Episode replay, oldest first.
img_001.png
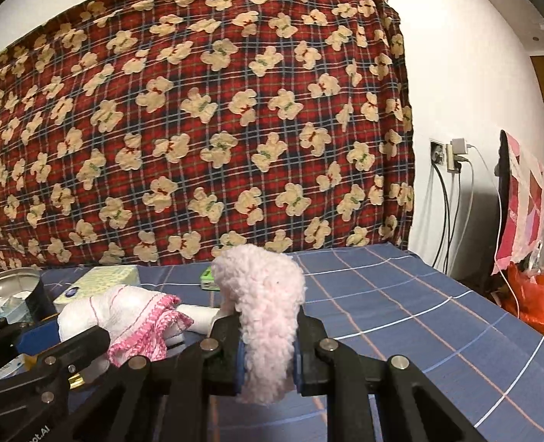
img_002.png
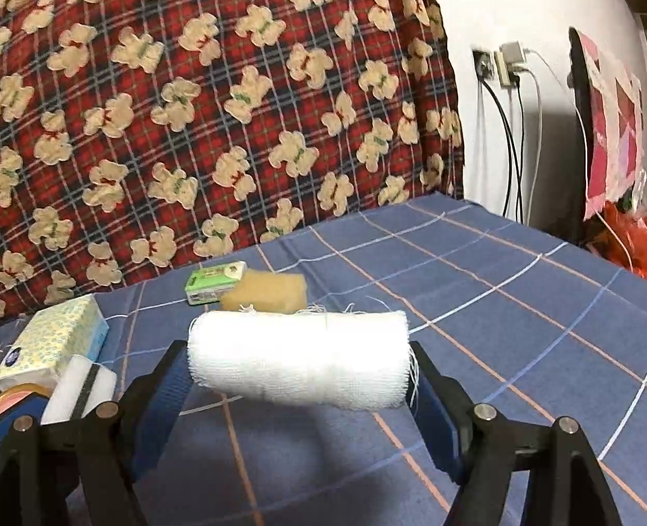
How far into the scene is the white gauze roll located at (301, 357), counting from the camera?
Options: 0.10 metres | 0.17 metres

0.10 metres

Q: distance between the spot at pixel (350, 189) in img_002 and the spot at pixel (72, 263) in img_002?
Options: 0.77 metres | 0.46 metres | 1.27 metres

0.46 metres

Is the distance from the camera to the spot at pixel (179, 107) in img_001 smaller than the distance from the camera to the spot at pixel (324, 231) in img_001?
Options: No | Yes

Yes

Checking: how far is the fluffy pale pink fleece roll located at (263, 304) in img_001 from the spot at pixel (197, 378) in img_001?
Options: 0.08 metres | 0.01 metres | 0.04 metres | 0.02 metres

0.04 metres

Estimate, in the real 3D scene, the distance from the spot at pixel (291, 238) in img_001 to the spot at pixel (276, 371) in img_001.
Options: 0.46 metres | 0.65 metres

0.46 metres

